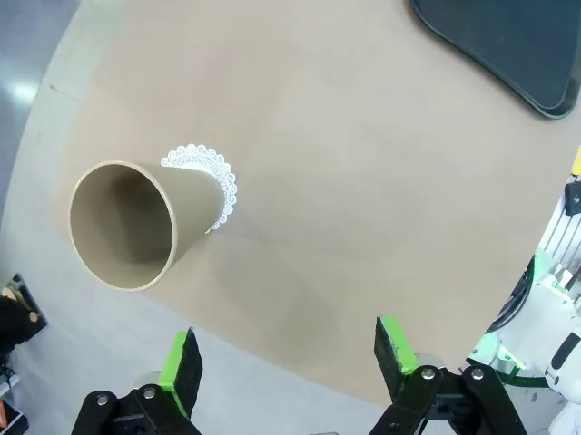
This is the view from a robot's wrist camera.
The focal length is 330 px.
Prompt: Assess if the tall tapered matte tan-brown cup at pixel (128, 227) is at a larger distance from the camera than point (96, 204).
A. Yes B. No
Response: A

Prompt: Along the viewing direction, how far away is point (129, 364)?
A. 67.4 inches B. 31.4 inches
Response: B

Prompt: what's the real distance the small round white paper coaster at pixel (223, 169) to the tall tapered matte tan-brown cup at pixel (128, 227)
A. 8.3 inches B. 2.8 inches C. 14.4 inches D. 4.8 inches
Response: D

